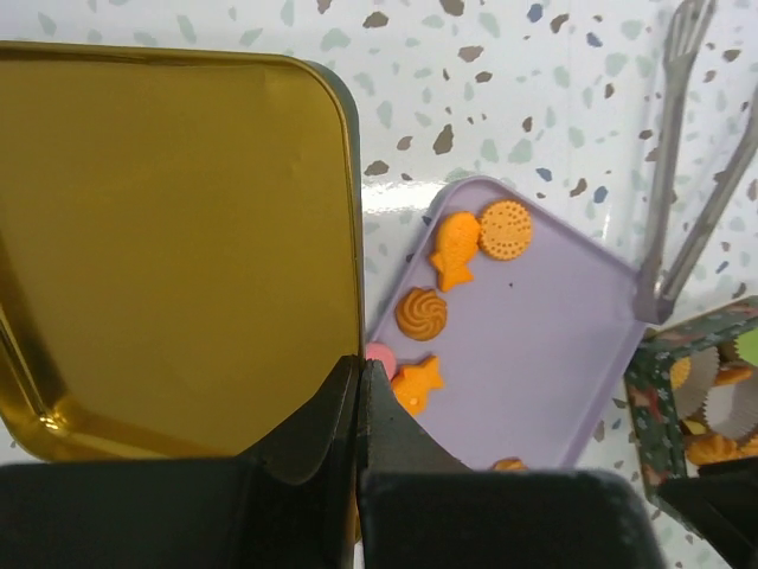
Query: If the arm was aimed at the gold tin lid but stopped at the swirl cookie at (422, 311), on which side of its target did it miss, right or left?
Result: right
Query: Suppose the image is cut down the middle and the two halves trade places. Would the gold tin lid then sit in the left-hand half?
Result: no
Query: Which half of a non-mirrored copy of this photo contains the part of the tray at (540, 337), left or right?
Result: right
